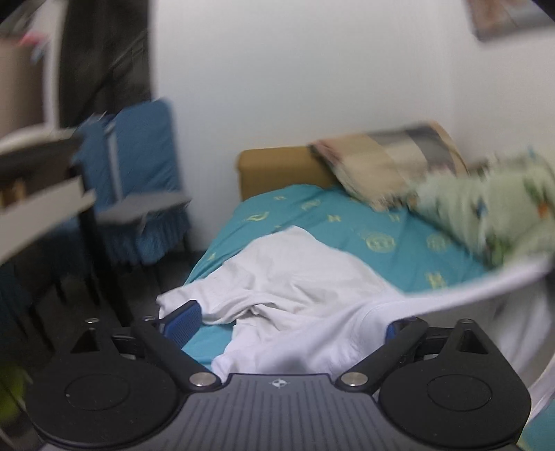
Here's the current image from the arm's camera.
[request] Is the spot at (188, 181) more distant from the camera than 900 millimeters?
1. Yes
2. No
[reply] 1
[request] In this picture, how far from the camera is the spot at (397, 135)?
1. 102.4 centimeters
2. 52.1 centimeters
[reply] 1
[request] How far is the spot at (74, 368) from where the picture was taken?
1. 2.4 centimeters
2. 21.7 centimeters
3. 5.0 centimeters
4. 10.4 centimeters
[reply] 3
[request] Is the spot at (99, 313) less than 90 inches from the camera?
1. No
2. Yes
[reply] 2
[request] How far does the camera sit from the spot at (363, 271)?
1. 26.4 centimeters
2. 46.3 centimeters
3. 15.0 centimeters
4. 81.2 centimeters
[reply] 2
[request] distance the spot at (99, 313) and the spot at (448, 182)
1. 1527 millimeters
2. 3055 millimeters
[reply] 1
